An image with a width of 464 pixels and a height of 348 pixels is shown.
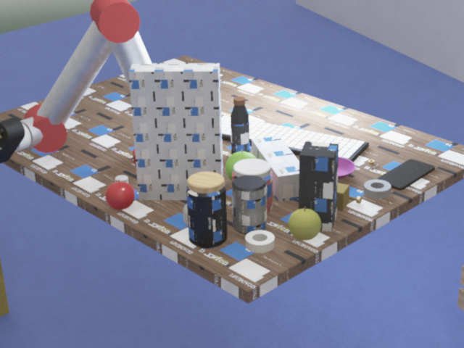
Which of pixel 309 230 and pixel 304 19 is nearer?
pixel 309 230

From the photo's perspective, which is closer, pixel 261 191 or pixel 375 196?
pixel 261 191

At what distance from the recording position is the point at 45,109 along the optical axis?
6.965 ft

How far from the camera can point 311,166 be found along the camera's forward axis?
178.1cm

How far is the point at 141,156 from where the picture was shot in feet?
6.364

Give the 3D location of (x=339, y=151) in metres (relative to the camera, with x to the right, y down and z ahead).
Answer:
(0.272, -0.056, 2.164)

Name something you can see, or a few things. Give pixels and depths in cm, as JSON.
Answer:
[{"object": "jar", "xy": [206, 209], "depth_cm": 174.1}, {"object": "phone", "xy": [407, 174], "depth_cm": 206.0}]

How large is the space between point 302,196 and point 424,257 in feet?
5.865

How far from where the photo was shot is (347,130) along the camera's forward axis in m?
2.330

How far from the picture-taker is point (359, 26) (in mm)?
6221

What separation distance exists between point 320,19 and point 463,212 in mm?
3131

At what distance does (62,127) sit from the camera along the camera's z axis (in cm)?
215.0

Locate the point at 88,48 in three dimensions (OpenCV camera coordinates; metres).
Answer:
(-0.335, -0.294, 2.002)

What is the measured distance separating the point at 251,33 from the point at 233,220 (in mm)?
4592

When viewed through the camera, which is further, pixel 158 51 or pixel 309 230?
pixel 158 51

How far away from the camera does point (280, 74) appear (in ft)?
17.986

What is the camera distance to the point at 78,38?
6294mm

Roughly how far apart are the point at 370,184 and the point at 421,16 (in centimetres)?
378.4
